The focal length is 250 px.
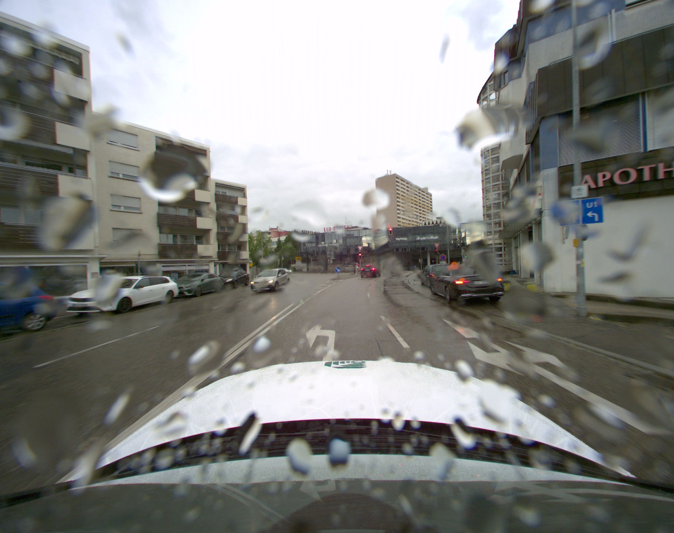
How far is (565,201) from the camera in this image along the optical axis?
6.47m

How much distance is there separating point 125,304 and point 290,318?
805cm

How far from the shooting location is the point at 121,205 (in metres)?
21.6

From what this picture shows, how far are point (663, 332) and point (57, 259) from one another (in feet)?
76.5

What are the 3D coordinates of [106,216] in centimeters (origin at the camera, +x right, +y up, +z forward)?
(-1943, 395, 2084)

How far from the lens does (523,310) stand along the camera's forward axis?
7.09 m

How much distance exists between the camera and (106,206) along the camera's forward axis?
68.2 ft

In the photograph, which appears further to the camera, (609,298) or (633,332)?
(609,298)

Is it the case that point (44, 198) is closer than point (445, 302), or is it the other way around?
point (445, 302)

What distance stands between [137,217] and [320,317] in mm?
23615

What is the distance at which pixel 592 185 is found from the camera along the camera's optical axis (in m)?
9.25

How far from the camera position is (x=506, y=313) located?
285 inches

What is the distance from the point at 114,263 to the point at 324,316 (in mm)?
23064

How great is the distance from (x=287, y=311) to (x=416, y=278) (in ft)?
58.0

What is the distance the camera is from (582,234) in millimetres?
9808

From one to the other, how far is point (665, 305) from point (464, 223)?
65937 millimetres

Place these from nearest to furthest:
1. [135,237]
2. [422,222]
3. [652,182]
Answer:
[652,182]
[135,237]
[422,222]

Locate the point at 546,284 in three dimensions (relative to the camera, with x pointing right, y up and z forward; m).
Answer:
(8.39, -0.77, 10.33)

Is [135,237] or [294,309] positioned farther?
[135,237]

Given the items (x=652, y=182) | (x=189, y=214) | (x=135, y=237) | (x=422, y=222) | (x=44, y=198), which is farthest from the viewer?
(x=422, y=222)

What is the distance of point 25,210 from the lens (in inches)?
542

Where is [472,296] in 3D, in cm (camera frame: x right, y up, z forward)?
(446, -105, 861)

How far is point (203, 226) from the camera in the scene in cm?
2578
